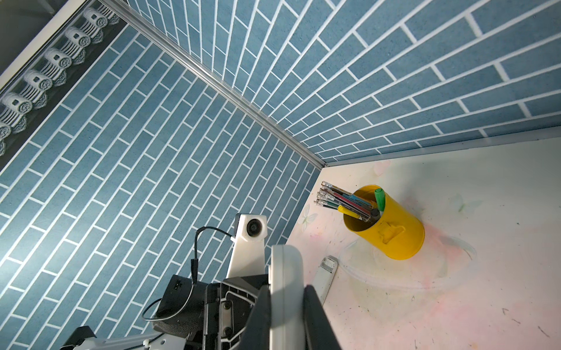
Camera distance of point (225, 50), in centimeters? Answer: 56.9 cm or so.
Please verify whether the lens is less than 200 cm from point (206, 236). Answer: yes
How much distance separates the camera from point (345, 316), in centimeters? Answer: Depth: 41.6 cm.
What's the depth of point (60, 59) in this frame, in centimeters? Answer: About 57.4 cm.
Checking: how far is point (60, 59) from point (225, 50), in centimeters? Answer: Estimated: 47.9 cm.
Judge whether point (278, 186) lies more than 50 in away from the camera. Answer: no
